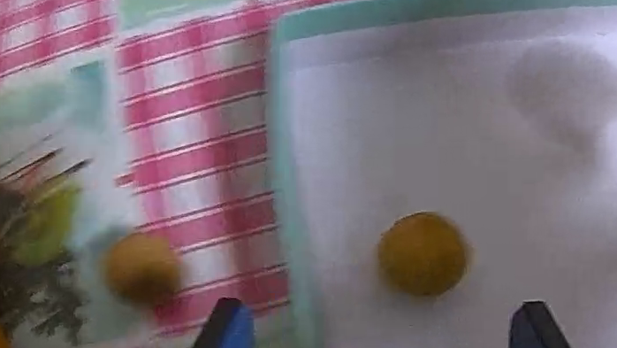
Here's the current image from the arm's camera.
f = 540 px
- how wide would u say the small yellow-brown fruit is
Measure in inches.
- 1.1 inches
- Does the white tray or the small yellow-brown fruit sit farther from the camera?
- the white tray
